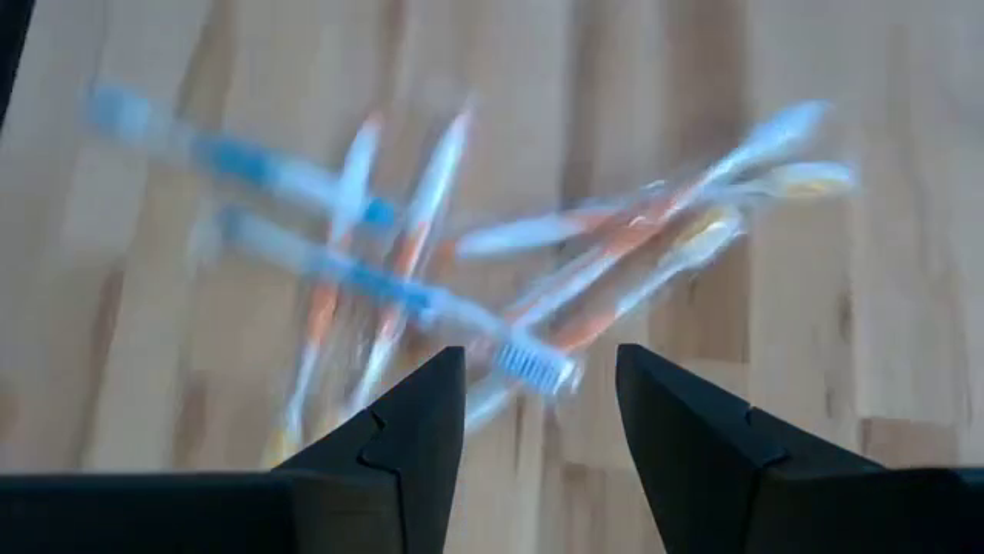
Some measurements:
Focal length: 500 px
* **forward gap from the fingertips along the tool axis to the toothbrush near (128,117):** 7.3 in
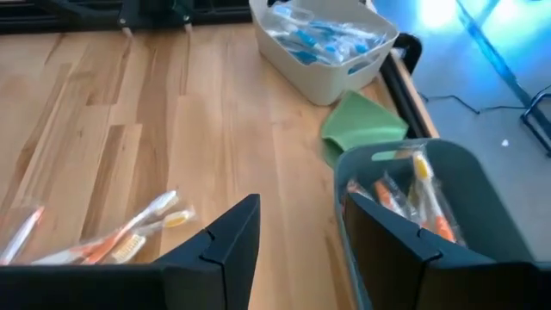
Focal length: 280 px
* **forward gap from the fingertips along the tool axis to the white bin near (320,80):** 11.0 in
